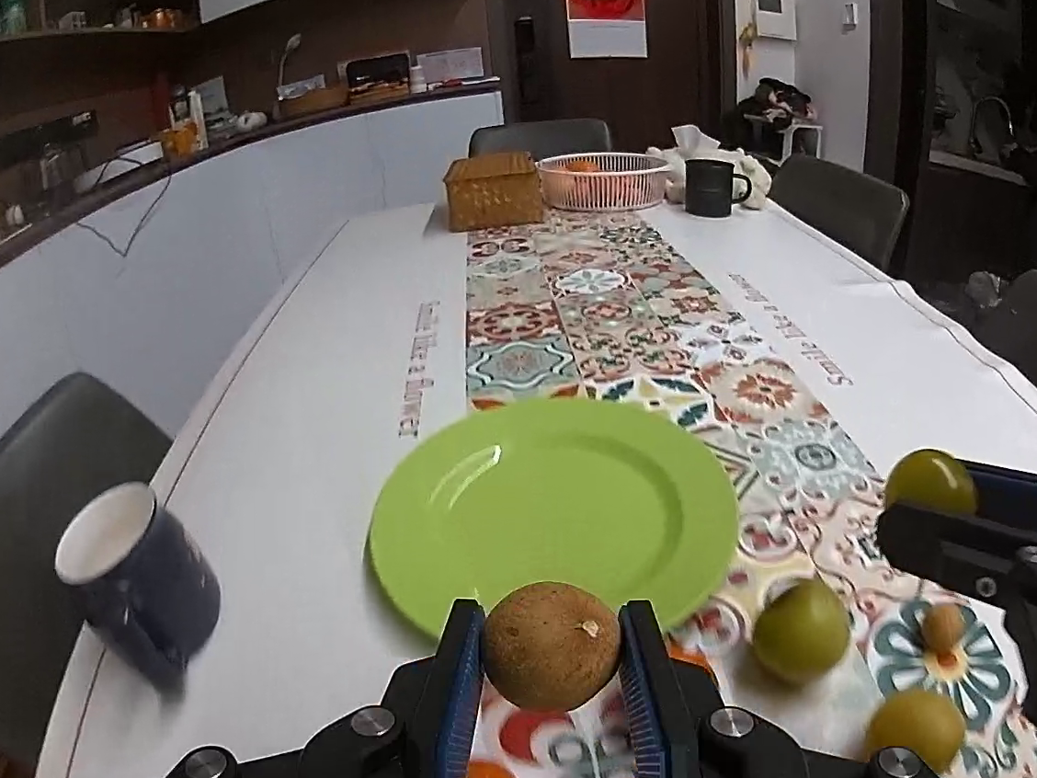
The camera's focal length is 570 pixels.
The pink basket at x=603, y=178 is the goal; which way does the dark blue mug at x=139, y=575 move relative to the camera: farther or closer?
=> farther
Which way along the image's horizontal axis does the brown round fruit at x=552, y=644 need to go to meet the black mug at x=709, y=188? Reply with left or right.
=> right
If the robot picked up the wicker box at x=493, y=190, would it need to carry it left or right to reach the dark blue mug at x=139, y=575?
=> left
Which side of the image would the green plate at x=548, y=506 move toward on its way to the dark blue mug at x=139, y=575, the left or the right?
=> left
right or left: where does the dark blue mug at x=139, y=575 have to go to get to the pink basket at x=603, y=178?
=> right
